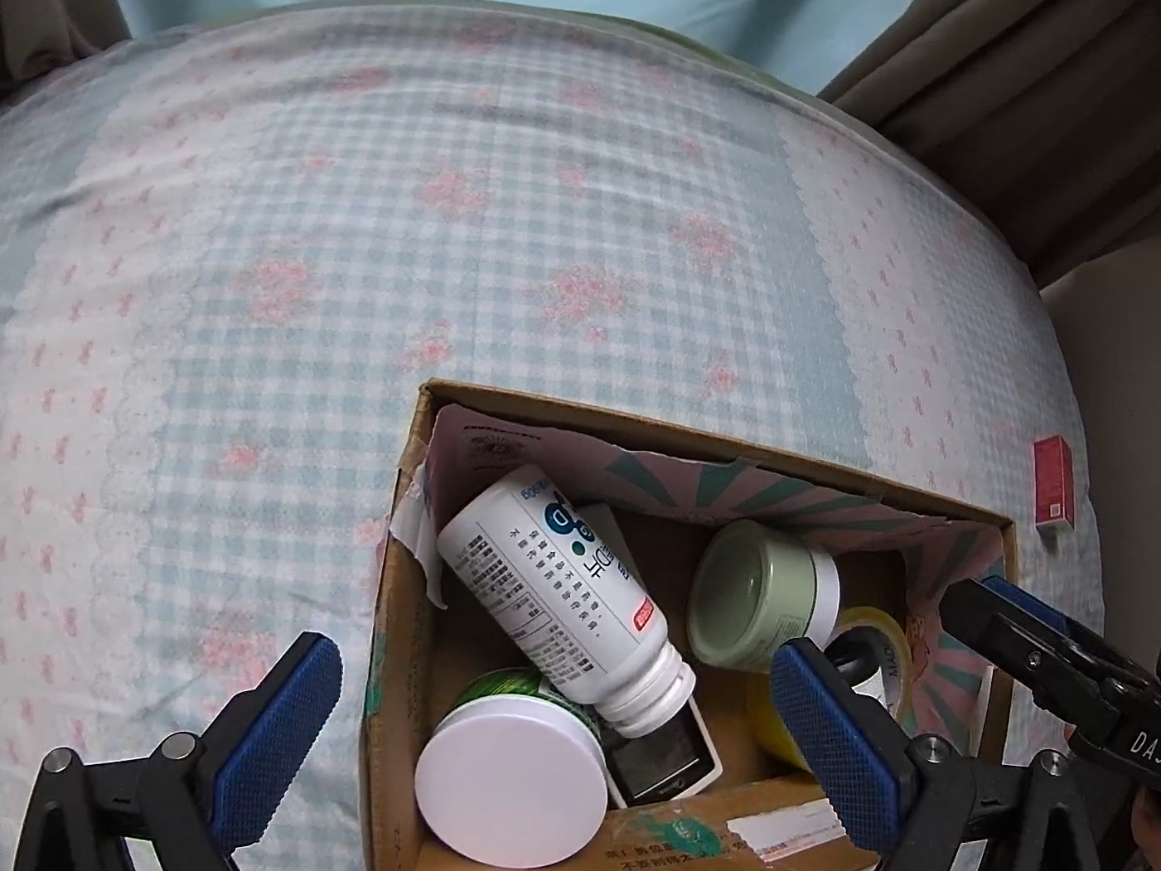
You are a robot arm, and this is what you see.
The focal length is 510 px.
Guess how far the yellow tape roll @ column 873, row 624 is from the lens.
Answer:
23.4 centimeters
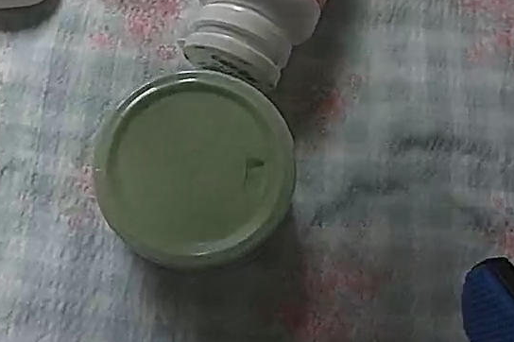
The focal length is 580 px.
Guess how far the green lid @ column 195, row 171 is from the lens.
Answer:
19.7 centimeters
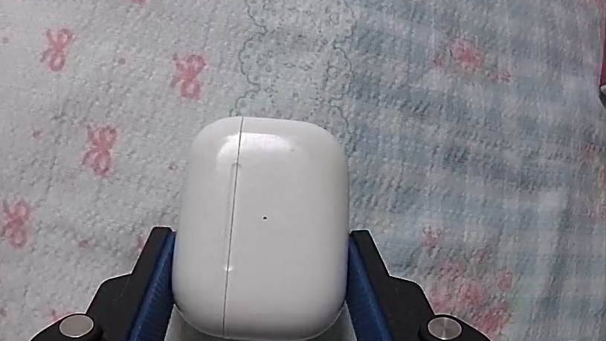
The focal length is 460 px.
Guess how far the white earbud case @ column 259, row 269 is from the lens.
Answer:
10.1 centimeters
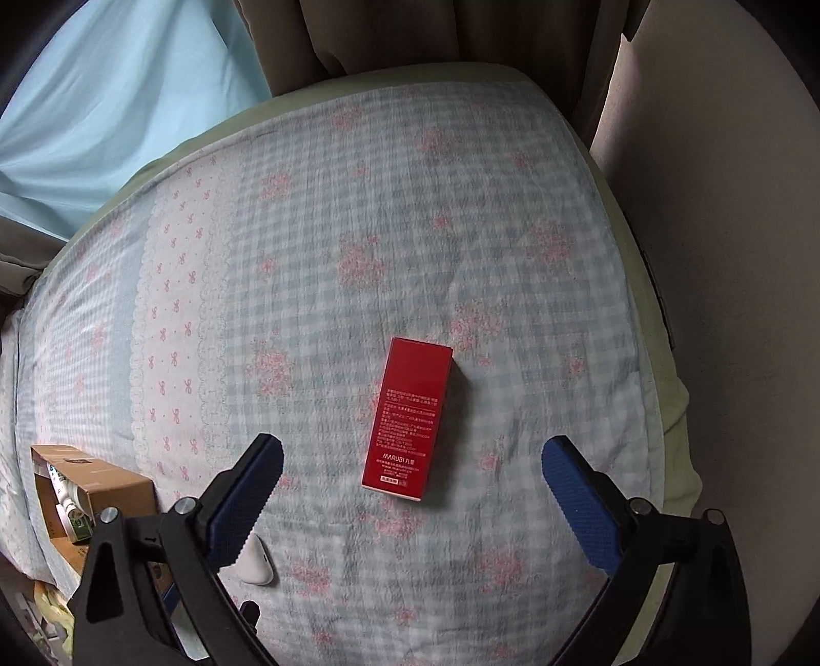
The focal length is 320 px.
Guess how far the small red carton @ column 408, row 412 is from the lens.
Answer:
20.2 centimeters
